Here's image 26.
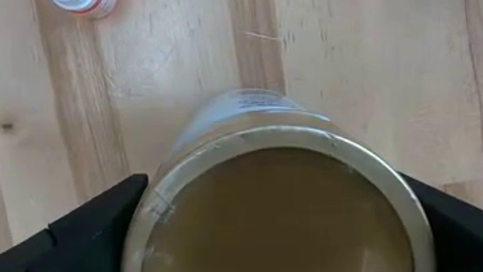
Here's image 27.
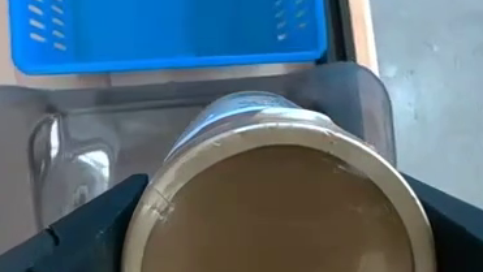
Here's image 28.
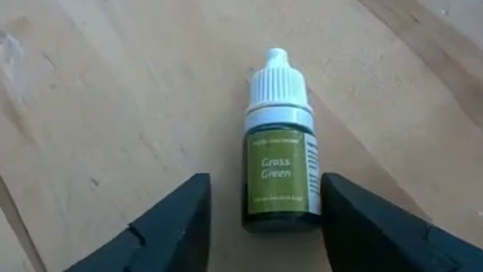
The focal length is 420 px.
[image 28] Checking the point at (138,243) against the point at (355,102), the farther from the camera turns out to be the point at (355,102).
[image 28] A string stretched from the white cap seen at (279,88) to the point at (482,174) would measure 62 mm.
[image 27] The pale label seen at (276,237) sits 81 mm from the camera.
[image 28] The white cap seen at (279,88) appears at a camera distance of 108 mm.
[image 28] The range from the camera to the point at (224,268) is 106 mm.
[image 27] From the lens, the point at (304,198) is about 80 mm away.
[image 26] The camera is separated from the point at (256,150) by 78 mm.
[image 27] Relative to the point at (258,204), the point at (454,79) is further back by 1120 mm.
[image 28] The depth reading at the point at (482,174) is 118 mm.
